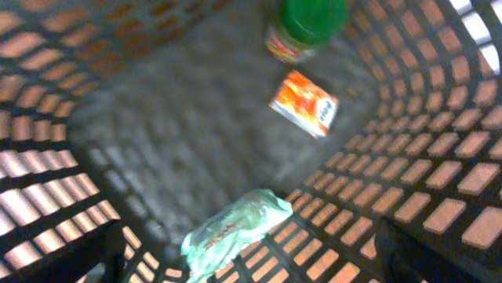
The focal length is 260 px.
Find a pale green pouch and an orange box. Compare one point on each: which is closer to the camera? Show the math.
Pale green pouch: at (236, 230), depth ≈ 25.0 cm
Orange box: at (305, 103), depth ≈ 31.0 cm
Comparison: 25.0 < 31.0
Closer to the camera: pale green pouch
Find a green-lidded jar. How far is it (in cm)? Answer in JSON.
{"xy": [307, 27], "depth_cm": 25.6}
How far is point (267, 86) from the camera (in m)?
0.330
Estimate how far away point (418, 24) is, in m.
0.264
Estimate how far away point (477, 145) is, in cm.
18.9
